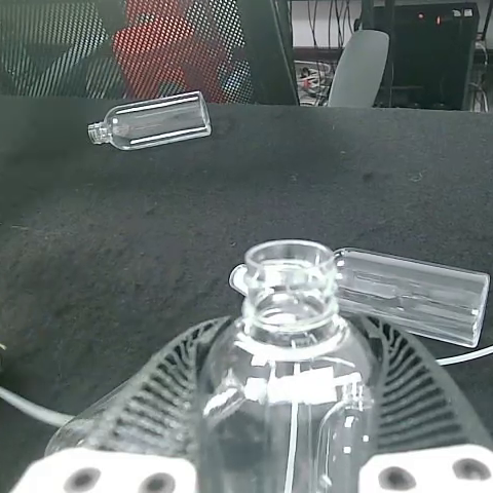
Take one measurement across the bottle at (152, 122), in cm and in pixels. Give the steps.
Physical size: about 10.9 cm
Opposite edges: (88, 134), (207, 112)
Size in pixels = sqrt((207 - 88)^2 + (134 - 112)^2) = 121 px
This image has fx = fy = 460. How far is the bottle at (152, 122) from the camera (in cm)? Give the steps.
Distance from the camera = focal length * physical size / size in pixels = 460 * 10.9 / 121 = 41.4 cm
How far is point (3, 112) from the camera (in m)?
0.468
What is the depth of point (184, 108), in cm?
42.0
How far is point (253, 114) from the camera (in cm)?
40.5
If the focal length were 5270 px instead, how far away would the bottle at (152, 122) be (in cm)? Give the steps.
Distance from the camera = focal length * physical size / size in pixels = 5270 * 10.9 / 121 = 474.7 cm
